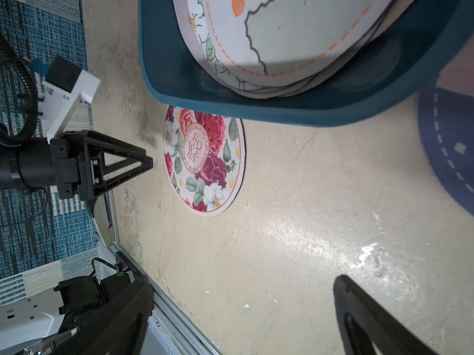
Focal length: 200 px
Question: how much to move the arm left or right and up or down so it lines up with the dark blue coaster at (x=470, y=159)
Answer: You point straight at the dark blue coaster at (x=470, y=159) after moving 135 mm to the right and 43 mm up.

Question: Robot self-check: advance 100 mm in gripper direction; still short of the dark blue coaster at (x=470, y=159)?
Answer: No.

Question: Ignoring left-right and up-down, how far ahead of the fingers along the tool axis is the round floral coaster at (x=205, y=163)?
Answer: The remaining forward travel before the fingers are even with the round floral coaster at (x=205, y=163) is 197 mm.

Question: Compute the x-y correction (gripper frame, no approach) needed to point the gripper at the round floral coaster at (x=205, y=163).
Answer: The alignment correction needed for the round floral coaster at (x=205, y=163) in the gripper's own frame is 55 mm to the left and 23 mm down.

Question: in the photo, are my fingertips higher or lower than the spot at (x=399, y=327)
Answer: The fingertips are higher in the photo.

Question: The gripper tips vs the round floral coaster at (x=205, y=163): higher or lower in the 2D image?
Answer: In the 2D image, the gripper tips appear lower than the round floral coaster at (x=205, y=163).

